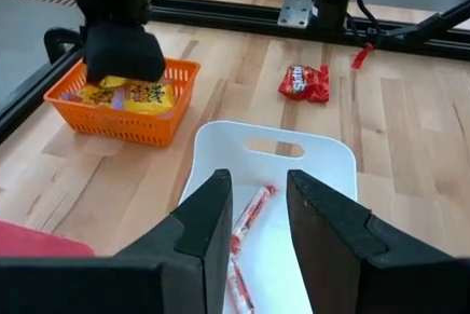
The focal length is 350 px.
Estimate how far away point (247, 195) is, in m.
0.351
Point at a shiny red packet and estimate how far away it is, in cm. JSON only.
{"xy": [305, 81], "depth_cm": 47.5}
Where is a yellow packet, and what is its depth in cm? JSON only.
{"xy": [150, 97], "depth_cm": 41.4}
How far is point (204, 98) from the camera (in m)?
0.476
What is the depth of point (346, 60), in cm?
55.0
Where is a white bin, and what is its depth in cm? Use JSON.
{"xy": [266, 260], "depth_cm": 30.2}
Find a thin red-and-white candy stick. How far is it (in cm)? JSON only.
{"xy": [248, 216], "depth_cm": 32.5}
